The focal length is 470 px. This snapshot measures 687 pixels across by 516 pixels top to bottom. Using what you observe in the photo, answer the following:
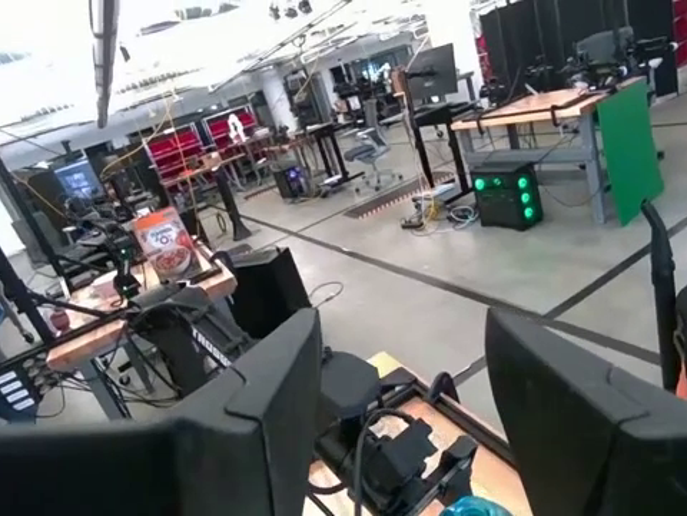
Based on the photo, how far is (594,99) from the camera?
295.0cm

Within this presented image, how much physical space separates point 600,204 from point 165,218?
2845mm

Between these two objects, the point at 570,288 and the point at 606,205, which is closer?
the point at 570,288

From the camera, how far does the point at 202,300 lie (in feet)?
1.90

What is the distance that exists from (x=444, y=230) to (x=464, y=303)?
1301 mm

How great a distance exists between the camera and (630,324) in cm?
216.3

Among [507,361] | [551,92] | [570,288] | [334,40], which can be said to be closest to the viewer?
[507,361]

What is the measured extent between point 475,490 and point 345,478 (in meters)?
0.30

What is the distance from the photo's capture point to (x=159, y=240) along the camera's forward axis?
218.1cm

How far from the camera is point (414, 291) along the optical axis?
317.7cm

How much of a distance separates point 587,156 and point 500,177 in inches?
23.60

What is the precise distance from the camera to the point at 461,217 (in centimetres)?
401.3

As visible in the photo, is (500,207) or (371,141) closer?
(500,207)

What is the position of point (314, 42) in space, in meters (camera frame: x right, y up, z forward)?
(-0.330, 2.444, 5.264)

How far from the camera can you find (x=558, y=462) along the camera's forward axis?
0.07 metres

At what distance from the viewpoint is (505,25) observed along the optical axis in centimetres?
399.8

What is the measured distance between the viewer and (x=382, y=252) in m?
3.96

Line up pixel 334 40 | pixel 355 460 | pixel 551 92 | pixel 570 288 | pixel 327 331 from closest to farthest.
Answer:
pixel 355 460
pixel 570 288
pixel 327 331
pixel 551 92
pixel 334 40

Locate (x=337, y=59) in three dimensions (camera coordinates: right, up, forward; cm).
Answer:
(-7.1, 228.8, 535.5)

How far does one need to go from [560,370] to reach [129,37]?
5.62 metres

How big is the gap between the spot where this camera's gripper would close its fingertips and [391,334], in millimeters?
2702

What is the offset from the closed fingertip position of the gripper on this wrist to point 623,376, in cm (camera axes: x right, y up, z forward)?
(3.0, 0.0, -4.0)

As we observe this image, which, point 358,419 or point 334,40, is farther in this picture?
point 334,40

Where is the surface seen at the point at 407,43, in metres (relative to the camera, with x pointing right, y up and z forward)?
(0.738, 2.471, 5.334)

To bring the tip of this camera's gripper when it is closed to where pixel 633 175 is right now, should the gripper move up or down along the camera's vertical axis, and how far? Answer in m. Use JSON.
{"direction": "up", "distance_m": 0.586}

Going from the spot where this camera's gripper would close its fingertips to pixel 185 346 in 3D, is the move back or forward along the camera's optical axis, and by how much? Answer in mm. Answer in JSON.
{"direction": "forward", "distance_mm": 540}

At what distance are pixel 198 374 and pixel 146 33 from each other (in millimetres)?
5102
